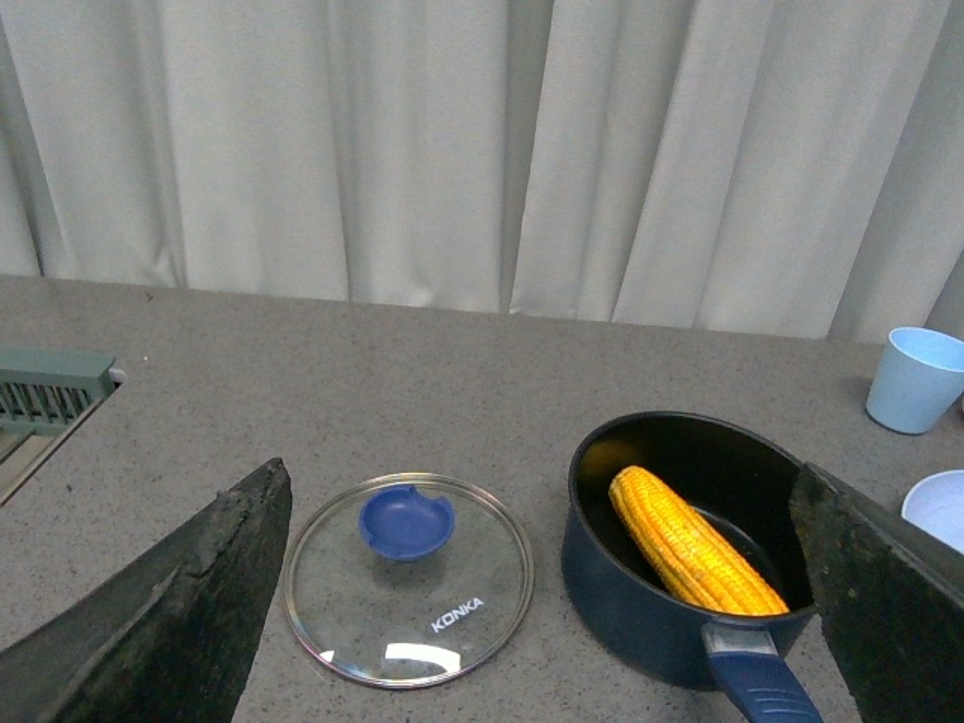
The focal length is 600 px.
### Straight-line distance, gripper fingertips to the lid? Tell me briefly.
Close to 33.2 cm.

